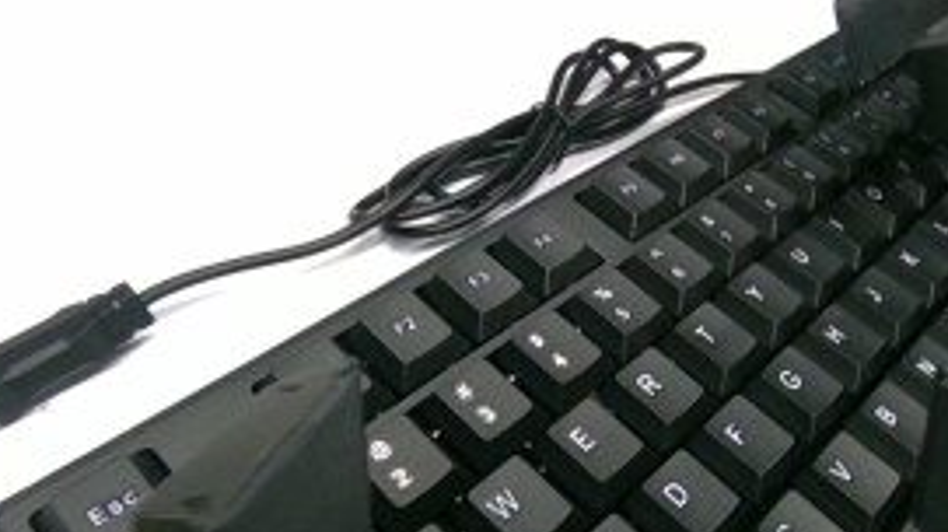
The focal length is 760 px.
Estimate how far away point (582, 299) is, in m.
0.158
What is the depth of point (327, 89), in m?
0.225
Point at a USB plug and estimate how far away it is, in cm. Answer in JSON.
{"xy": [29, 369], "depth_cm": 14.1}
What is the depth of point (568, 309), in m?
0.160
